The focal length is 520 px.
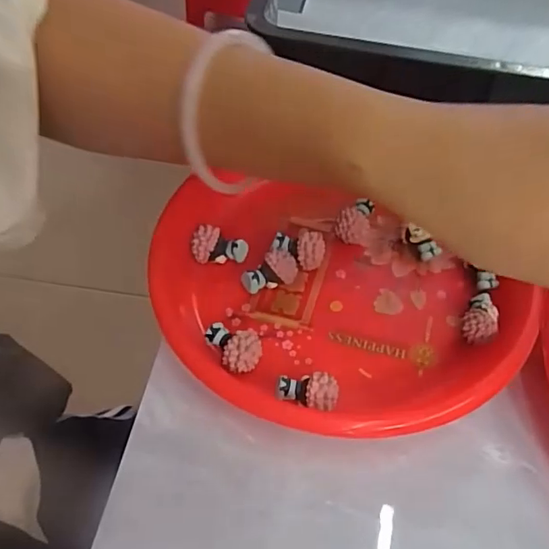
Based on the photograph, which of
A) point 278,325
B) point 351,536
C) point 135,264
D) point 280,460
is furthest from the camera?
point 135,264

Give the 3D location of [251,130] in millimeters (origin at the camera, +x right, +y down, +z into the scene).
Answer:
(-8, -56, 217)

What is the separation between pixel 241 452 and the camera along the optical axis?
0.769ft

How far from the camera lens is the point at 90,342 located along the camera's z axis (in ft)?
4.29

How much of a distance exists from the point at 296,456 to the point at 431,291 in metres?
0.12

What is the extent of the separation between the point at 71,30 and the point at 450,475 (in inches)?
10.14

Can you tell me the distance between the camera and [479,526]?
0.21 m

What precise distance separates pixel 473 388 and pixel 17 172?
23.3 cm

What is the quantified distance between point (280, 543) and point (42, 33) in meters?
0.24

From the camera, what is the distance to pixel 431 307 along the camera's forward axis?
0.898ft

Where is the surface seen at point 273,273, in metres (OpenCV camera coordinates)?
(0.000, 0.001, 0.275)

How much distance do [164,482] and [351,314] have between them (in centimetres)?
12.5

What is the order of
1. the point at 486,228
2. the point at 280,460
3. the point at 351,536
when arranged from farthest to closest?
the point at 280,460 → the point at 351,536 → the point at 486,228

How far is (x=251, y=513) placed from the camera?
8.61 inches

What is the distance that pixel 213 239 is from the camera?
0.938ft

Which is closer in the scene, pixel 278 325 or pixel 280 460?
pixel 280 460

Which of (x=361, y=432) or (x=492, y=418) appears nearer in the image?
(x=361, y=432)

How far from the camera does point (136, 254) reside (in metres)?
1.26

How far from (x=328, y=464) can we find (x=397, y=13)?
40.5cm

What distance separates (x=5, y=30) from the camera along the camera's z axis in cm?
23.7

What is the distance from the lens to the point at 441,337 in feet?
0.86

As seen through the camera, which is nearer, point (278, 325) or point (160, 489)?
point (160, 489)

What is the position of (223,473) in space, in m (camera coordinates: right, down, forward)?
(-0.023, 0.091, 0.230)
